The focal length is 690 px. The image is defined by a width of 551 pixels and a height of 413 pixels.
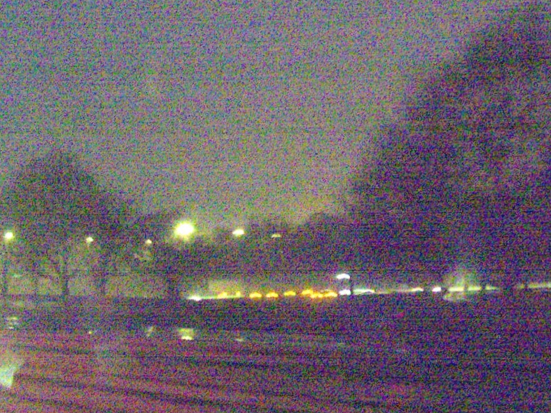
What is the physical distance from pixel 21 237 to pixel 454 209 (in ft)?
117

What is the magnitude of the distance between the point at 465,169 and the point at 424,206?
2.19 m

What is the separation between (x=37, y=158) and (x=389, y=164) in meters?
34.2

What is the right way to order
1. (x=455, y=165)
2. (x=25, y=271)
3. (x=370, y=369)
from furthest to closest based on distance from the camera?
1. (x=25, y=271)
2. (x=455, y=165)
3. (x=370, y=369)

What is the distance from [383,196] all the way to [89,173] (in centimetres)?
3601

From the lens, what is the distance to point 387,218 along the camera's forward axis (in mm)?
27165

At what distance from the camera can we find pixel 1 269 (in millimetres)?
53488

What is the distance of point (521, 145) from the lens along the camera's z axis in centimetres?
2494

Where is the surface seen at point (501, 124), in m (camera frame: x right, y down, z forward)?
(7.48, -2.64, 26.28)

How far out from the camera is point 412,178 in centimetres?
2609

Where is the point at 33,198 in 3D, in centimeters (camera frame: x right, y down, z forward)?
(-1903, -76, 5261)

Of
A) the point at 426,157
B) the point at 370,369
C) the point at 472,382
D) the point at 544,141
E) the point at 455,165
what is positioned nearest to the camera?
the point at 472,382

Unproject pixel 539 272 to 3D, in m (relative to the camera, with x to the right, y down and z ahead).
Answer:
(9.93, 2.61, 29.29)

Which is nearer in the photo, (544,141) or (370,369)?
(370,369)

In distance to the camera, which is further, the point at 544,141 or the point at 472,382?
the point at 544,141

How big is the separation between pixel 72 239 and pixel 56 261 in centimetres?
220

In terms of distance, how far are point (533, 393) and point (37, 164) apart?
55.0m

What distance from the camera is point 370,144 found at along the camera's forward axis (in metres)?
31.4

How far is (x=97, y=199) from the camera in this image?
54.7 metres

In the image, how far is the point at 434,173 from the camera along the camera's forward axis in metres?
28.8

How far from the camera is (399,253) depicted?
1239 inches

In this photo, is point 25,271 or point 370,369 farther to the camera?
point 25,271

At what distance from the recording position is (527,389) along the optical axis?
2562mm
